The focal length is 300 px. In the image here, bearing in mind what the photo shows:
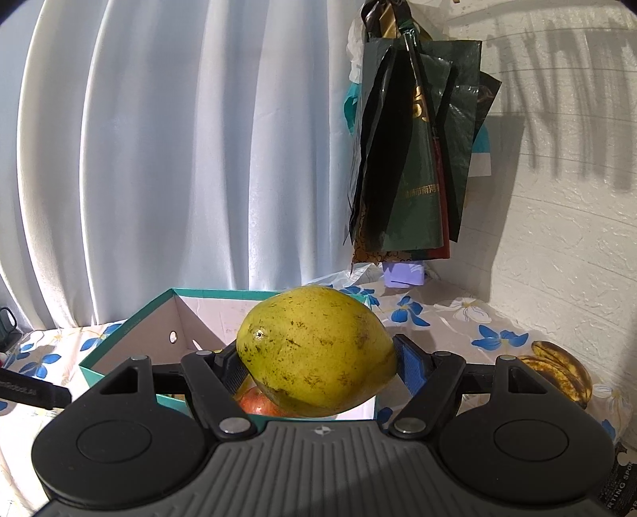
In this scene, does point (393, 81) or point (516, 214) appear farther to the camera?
point (516, 214)

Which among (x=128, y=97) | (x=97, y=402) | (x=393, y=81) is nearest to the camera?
(x=97, y=402)

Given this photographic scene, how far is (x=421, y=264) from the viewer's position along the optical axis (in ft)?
1.527

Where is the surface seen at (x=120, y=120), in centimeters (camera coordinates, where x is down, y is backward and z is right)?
(-26.4, -39.2, -36.3)

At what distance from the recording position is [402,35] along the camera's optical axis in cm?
33.4

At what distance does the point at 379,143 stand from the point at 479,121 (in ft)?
0.511

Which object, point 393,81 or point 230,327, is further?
point 230,327

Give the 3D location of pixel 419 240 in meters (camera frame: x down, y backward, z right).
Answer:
(-0.039, -0.405, 0.136)

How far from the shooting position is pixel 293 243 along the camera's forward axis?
2.049 ft

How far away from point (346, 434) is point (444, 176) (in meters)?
0.420

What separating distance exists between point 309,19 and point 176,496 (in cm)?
69.4

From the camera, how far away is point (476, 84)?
0.310 meters

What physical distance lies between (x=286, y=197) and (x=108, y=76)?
0.440 metres

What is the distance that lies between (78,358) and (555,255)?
84.7 centimetres

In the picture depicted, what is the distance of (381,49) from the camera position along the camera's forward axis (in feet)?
1.022

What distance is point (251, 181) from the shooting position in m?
0.557

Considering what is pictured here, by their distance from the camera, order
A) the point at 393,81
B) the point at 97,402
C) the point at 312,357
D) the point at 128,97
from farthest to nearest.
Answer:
the point at 128,97
the point at 393,81
the point at 312,357
the point at 97,402

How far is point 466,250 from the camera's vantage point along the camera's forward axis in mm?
578

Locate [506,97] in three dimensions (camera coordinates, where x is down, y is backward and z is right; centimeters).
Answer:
(-31.1, -39.8, 33.5)

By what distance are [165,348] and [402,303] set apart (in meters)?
0.434

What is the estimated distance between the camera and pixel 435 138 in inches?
14.62

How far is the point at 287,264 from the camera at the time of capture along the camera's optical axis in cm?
63.8
